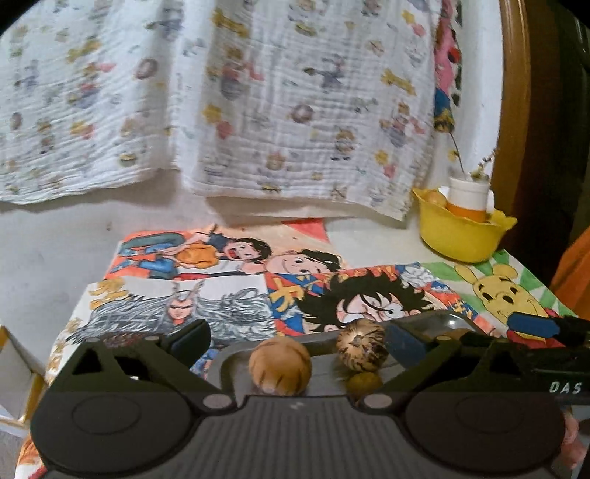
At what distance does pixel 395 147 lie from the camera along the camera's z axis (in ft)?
1.484

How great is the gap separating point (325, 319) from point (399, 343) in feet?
0.659

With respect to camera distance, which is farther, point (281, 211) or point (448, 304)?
point (281, 211)

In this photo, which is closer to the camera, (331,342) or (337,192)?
(331,342)

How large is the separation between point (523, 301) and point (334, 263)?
347 mm

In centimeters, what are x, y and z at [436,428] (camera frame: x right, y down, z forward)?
(3.0, 3.7, 4.4)

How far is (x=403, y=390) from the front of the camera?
0.201ft

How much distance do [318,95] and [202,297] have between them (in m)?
0.355

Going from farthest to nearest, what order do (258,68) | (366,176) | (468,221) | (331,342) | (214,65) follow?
1. (366,176)
2. (468,221)
3. (258,68)
4. (214,65)
5. (331,342)

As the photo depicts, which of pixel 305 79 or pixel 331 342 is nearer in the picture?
pixel 331 342

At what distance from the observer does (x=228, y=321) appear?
0.291 meters

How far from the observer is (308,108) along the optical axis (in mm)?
397

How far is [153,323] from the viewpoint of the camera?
267 mm

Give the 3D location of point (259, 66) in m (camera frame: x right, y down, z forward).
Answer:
(-0.059, -0.292, 0.345)

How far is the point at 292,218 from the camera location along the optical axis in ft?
1.667

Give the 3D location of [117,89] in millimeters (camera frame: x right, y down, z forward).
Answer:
(-287, -263, 303)

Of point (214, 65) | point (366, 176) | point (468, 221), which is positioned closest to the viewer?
point (214, 65)

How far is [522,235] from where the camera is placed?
0.486 meters

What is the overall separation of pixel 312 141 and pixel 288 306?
272 millimetres

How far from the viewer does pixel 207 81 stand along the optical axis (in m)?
0.305

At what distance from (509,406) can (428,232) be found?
47.1cm

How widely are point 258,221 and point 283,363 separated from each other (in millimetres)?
332

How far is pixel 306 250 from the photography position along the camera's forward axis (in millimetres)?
462
